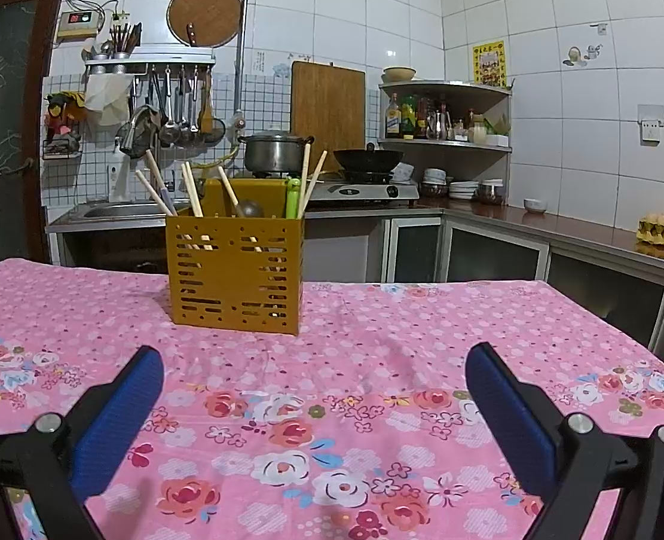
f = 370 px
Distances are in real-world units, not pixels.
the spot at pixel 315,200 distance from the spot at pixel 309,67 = 0.84 m
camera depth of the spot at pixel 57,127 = 1.18 m
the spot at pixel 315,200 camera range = 1.34 m
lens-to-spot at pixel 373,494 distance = 0.20 m
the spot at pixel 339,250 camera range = 1.46 m
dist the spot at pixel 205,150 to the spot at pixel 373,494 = 1.64 m
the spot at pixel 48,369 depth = 0.27 m
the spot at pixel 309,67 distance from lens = 1.67 m
